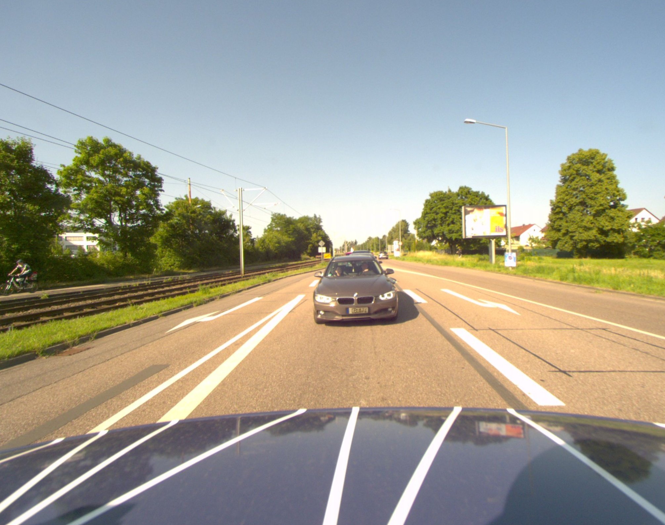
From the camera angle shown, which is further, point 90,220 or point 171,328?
point 90,220

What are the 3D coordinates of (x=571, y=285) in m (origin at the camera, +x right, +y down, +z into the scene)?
(10.28, 0.97, 12.07)

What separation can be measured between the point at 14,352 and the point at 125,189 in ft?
78.0

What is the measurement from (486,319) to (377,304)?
9.62ft

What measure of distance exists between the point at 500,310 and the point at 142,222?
104ft

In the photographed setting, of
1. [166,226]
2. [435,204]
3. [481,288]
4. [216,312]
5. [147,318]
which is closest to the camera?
[147,318]

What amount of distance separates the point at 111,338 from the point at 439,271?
66.3ft

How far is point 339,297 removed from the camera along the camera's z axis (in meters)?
5.91

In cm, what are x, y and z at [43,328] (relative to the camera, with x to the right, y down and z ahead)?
(-767, 175, 881)

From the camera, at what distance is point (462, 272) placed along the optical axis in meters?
21.2

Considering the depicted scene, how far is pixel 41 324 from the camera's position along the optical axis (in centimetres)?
1000

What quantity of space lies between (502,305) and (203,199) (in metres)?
38.1

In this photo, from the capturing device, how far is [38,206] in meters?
19.7

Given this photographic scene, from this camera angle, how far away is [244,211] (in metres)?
25.8

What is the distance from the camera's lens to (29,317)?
1089 cm

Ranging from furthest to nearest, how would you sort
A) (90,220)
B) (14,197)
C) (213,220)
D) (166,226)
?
(213,220)
(166,226)
(90,220)
(14,197)

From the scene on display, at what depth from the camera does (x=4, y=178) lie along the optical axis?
18.5 metres

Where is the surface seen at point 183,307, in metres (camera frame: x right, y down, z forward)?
(-4.73, 1.43, 10.24)

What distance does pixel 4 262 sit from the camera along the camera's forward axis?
19492 mm

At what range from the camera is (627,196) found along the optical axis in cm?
3521

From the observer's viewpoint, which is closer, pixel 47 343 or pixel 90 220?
pixel 47 343

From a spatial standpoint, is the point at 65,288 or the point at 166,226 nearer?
the point at 65,288

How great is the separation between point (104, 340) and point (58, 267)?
20.6 m
